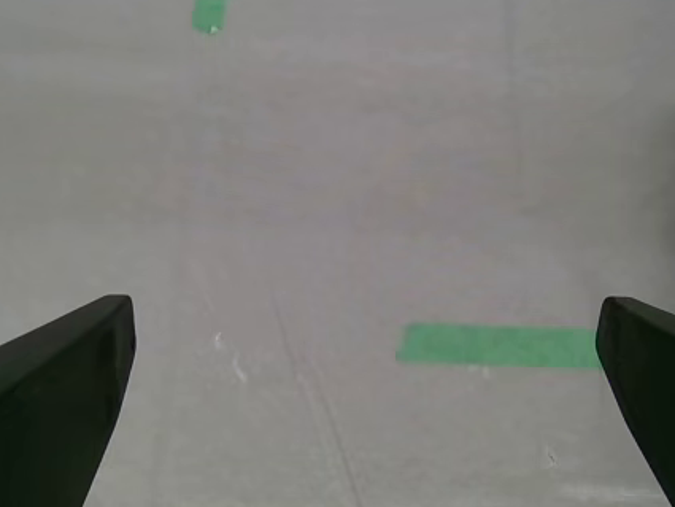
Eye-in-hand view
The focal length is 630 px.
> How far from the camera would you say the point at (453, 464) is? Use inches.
Approximately 11.4 inches
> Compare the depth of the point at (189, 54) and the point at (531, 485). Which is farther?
The point at (189, 54)
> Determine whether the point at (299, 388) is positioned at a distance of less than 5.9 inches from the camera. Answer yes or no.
No
